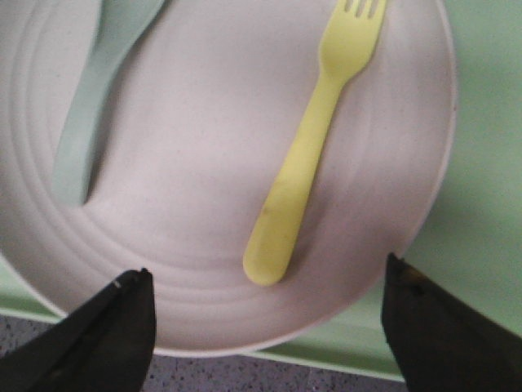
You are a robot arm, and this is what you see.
For alignment with the fork at column 348, row 41, what lateral step should the arm take?

4.0 cm right

How much does the wrist need to advance for the fingertips to be even with the fork at column 348, row 41?

Around 11.1 cm

Is the separation between the tray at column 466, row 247 and the tool tip below 20 cm?

Yes

